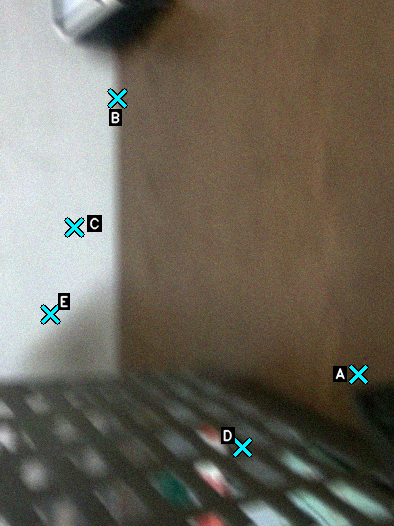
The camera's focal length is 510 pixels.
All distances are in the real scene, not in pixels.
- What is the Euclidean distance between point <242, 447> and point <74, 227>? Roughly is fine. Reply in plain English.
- Taking depth into account, point <242, 447> and point <74, 227> are 382 mm apart.
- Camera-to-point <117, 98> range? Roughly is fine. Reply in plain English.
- The depth of point <117, 98> is 602 mm.
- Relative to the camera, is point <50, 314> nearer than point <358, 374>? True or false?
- False
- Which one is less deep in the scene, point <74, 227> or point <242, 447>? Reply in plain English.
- In this photo, of point <74, 227> and point <242, 447>, the one closer to the camera is point <242, 447>.
